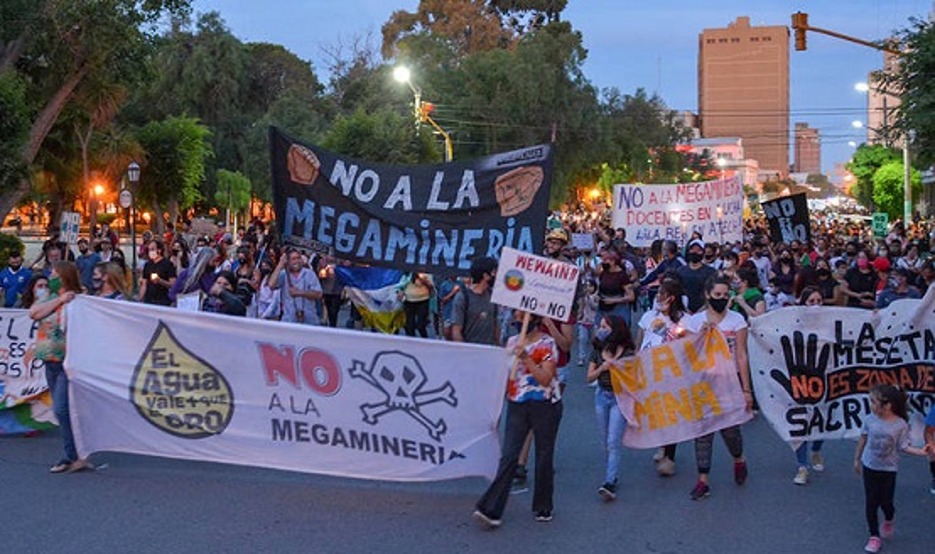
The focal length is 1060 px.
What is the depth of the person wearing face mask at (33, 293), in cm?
930.5
